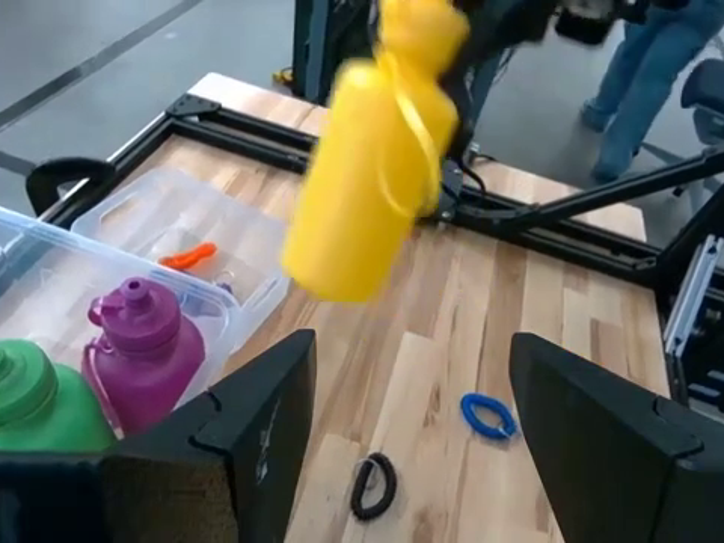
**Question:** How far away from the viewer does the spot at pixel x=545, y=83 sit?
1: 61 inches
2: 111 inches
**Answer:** 2

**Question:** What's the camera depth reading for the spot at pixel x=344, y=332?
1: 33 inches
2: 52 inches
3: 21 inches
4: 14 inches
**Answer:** 3

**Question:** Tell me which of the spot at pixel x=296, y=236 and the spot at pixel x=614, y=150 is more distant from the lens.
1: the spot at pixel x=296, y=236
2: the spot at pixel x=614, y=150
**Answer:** 2

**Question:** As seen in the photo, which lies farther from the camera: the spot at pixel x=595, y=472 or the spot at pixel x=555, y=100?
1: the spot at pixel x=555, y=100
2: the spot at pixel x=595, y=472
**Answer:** 1

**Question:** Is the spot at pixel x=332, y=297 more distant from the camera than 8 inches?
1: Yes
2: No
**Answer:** 1

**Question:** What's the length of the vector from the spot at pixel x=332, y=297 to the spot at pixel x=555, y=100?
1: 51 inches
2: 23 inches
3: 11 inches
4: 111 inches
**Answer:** 4

